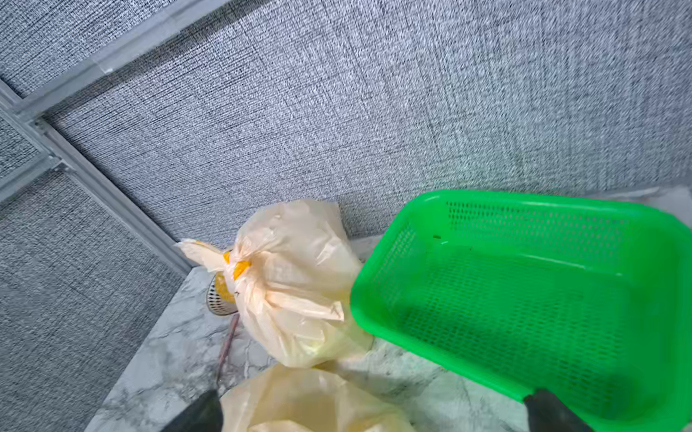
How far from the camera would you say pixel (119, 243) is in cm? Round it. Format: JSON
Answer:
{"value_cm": 88}
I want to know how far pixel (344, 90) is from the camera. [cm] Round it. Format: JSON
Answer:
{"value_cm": 55}
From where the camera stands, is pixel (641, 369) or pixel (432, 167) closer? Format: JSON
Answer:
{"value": "pixel (641, 369)"}
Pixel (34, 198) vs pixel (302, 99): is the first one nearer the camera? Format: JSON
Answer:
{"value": false}
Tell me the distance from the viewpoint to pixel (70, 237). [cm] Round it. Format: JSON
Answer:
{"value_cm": 80}
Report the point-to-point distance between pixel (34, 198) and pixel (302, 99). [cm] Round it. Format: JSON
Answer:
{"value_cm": 64}
